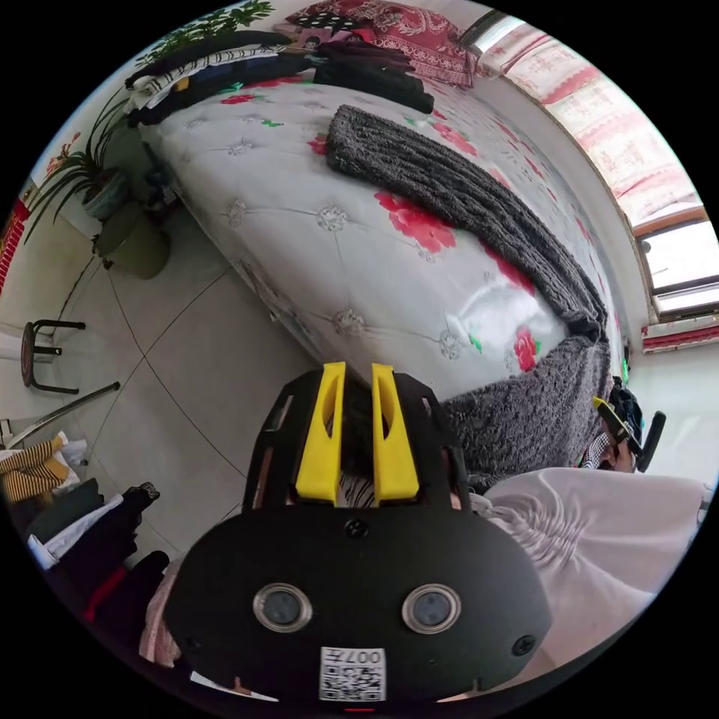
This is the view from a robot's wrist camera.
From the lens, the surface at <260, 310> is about 95.6 cm away.
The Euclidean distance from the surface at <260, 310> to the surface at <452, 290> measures 96.1 cm.
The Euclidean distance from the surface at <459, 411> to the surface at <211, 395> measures 104.4 cm.
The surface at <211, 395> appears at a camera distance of 85.0 cm.
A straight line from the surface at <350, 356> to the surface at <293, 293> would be 9.7 cm long.
